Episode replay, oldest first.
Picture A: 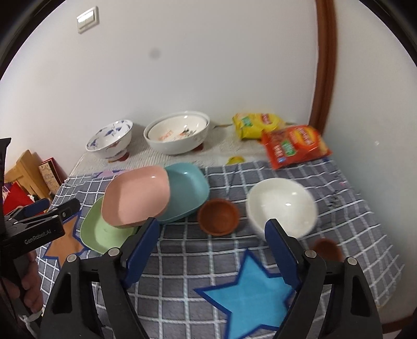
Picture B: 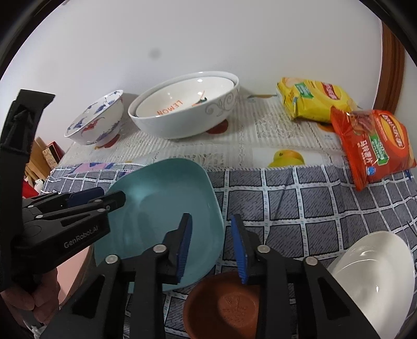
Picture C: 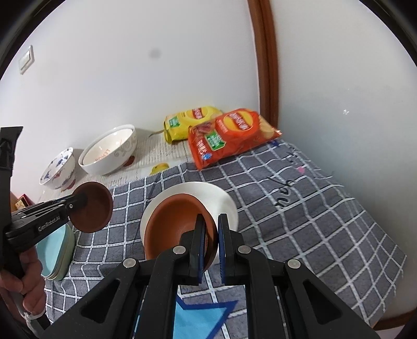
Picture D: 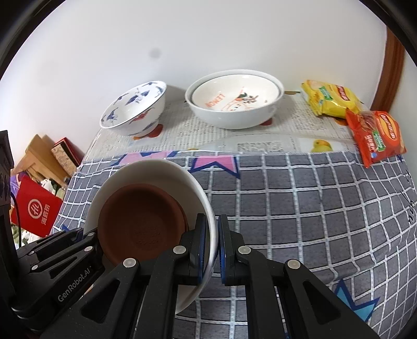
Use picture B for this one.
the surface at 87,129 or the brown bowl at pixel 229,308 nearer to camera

the brown bowl at pixel 229,308

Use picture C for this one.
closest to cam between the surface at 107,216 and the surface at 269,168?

the surface at 107,216

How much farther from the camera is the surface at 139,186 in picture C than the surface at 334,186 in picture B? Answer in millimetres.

167 millimeters

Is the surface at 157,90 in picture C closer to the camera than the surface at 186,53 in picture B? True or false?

false

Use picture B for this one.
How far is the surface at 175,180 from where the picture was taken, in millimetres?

about 180 millimeters

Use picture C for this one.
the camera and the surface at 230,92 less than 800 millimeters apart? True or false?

true

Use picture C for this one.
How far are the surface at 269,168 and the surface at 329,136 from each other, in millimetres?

about 217 millimeters

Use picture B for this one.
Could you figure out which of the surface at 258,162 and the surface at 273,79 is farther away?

the surface at 273,79

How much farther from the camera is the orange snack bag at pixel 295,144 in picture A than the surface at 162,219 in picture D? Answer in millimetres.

240 millimeters

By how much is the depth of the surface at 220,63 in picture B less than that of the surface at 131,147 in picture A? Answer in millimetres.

219 millimeters

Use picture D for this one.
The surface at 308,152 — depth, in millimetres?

about 236 millimeters

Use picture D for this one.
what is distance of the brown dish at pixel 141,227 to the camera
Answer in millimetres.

about 119 millimeters

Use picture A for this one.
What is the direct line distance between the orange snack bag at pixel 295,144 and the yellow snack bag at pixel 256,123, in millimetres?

about 142 millimeters

